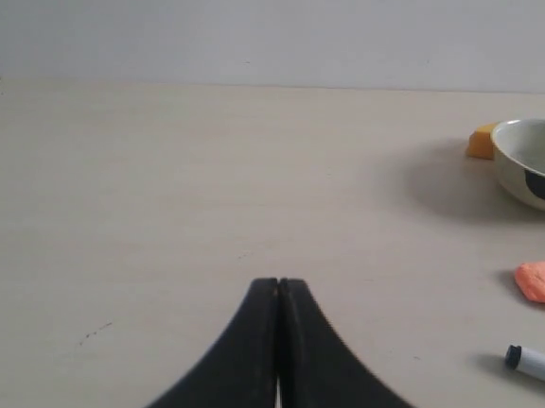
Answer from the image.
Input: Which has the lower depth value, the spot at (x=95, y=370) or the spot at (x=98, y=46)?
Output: The spot at (x=95, y=370).
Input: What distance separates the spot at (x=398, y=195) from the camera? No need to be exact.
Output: 46 centimetres.
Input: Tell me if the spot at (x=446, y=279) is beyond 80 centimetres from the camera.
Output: No.
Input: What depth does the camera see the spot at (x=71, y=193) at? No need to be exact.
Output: 45 centimetres.
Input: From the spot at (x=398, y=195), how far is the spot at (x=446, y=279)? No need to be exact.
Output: 11 centimetres.
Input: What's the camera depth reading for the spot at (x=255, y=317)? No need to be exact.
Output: 9 centimetres.
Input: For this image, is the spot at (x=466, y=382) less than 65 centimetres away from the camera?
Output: Yes.
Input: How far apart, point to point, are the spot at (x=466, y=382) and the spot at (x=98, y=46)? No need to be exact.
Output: 59 centimetres.
